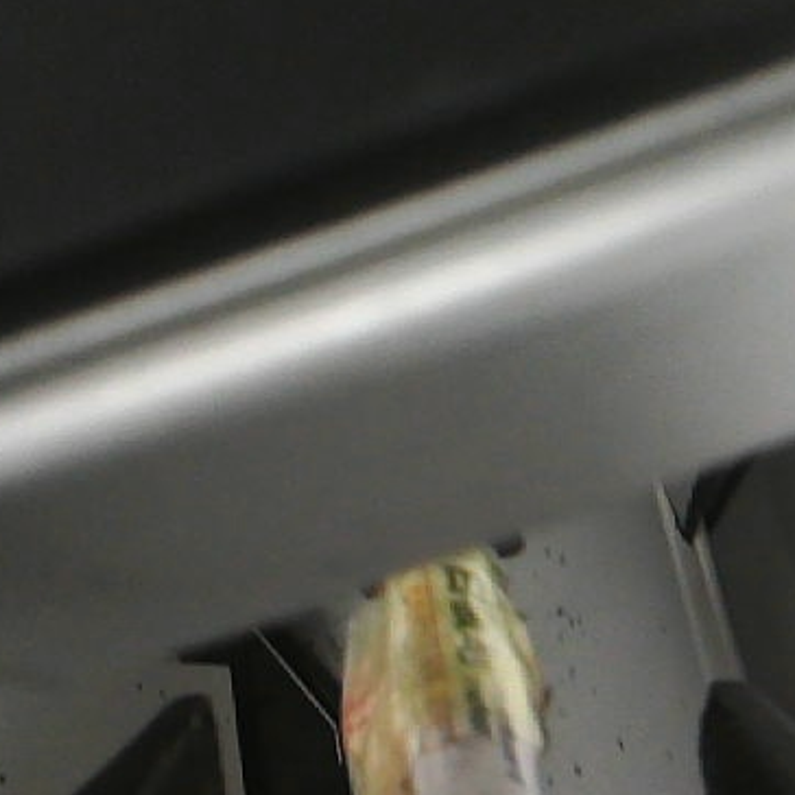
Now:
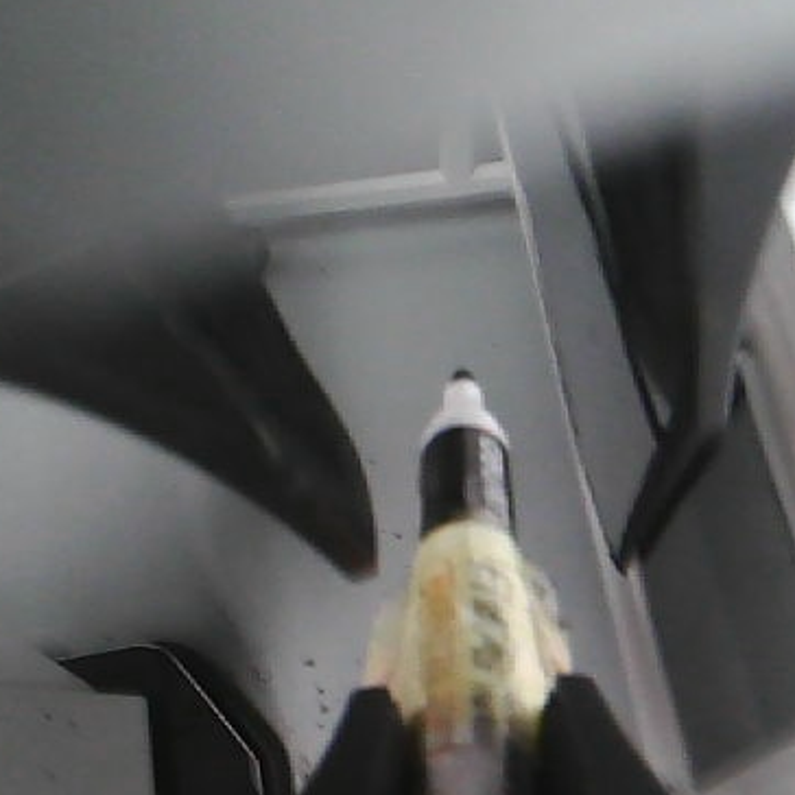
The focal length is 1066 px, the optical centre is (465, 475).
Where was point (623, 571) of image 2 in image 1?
[690, 541]
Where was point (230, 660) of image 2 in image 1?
[309, 631]
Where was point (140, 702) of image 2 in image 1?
[225, 671]
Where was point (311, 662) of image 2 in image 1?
hidden
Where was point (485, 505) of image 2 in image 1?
moved
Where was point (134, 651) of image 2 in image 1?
hidden
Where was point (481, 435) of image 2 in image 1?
moved
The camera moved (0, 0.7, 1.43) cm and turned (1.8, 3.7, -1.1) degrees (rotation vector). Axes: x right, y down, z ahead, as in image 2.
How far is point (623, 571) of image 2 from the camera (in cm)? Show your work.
Same point in image 1: (690, 541)
Lens distortion: small
Without the rotation = (690, 541) rotated by (-1.8, -3.7, 1.1) degrees = (618, 577)
Disparity in y = 577 - 571 = 6 px, too small to triangulate
Depth ≈ 65.9 cm
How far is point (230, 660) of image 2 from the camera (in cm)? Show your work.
Same point in image 1: (309, 631)
Lens distortion: small
Without the rotation = (309, 631) rotated by (-1.8, -3.7, 1.1) degrees = (234, 664)
Disparity in x = 234 - 230 = 4 px, too small to triangulate
Depth ≈ 108.6 cm
